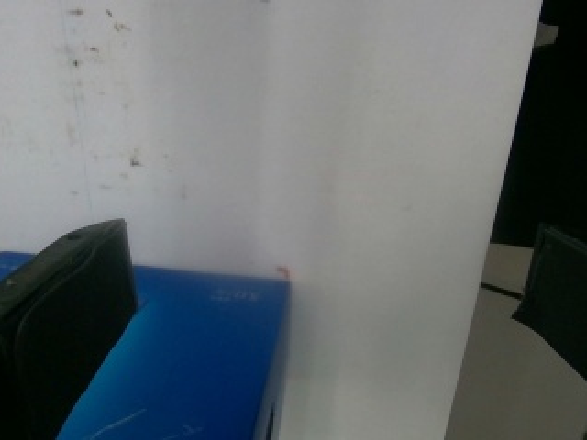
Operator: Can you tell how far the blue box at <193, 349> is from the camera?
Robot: The depth is 22.9 centimeters.
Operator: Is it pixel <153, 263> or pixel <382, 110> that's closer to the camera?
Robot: It looks like pixel <382, 110> is nearer.
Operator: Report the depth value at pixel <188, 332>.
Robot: 24.3 centimeters.
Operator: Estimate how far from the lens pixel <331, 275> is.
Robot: I'd say 30.4 centimeters.
